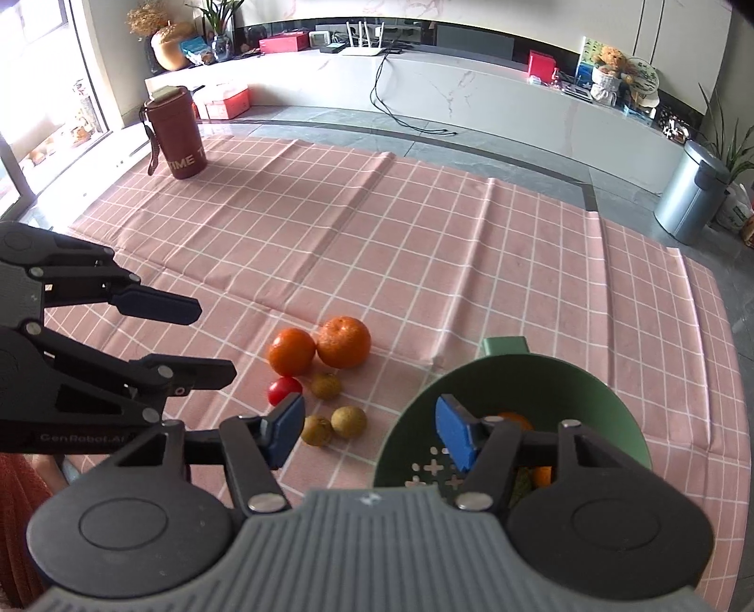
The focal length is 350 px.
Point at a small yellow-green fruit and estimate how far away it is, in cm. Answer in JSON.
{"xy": [325, 385], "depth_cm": 27.8}
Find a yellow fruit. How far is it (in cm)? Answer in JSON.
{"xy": [349, 419], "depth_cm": 25.9}
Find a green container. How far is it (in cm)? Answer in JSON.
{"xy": [545, 390], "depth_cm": 23.1}
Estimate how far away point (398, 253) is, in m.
0.391
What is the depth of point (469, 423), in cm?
10.2
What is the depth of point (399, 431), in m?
0.203
